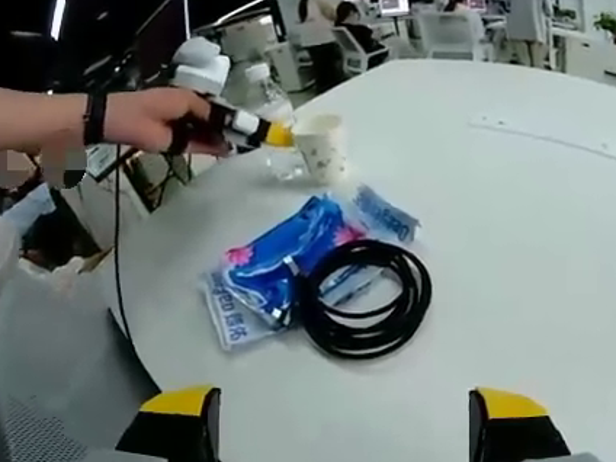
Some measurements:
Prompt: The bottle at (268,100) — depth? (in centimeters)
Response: Somewhere near 37.5 centimeters.

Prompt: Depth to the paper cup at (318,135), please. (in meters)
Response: Close to 0.353 meters.

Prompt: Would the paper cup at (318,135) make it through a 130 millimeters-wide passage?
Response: yes

